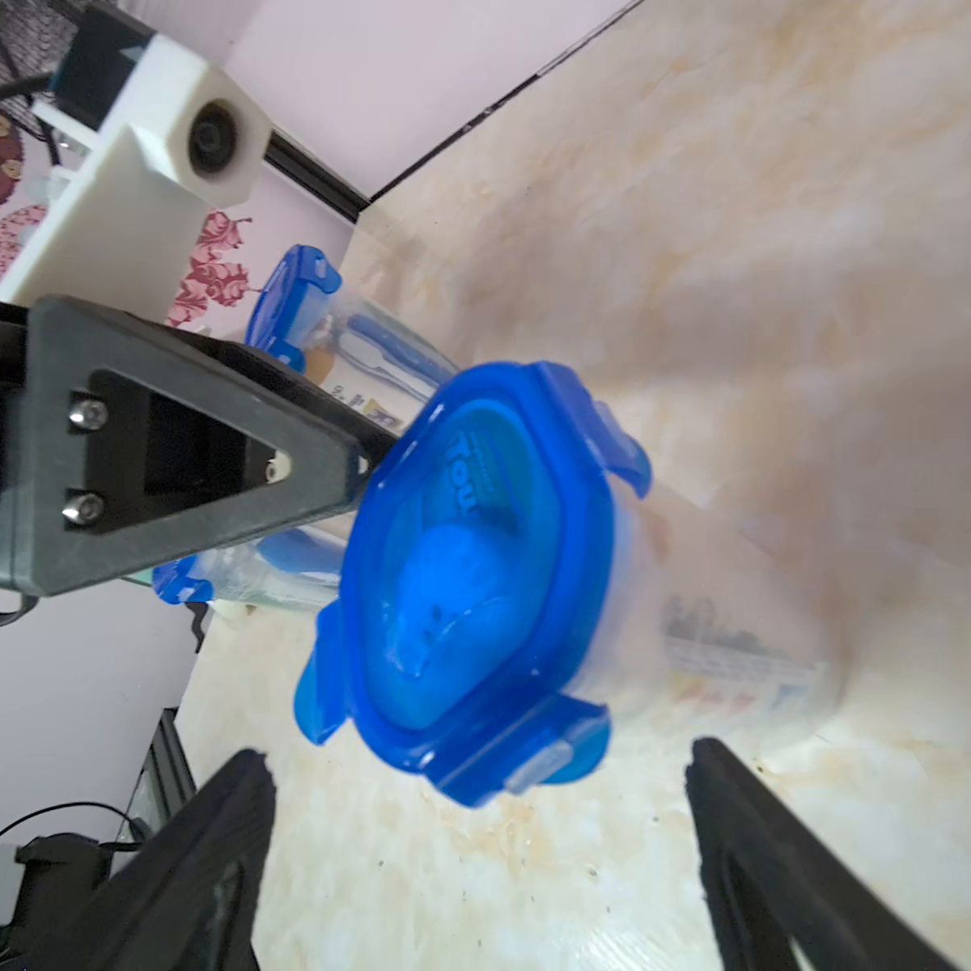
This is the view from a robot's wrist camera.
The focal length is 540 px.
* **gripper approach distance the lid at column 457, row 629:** 0.025 m
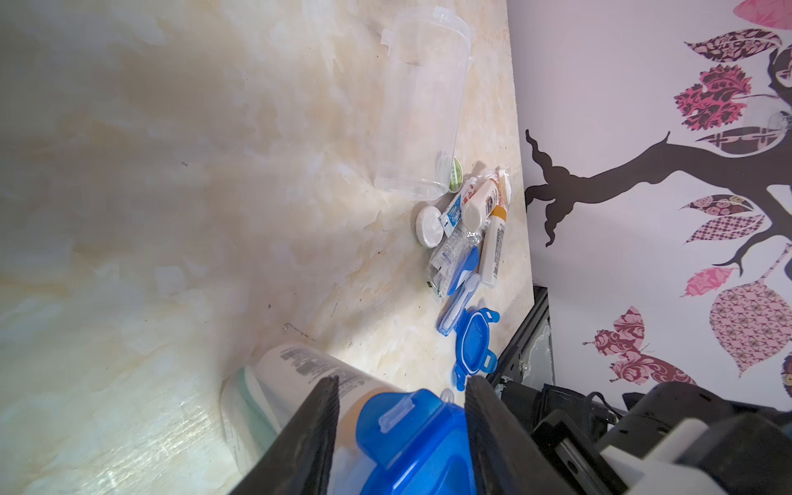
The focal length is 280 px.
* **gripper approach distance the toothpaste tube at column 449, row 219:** 0.260 m
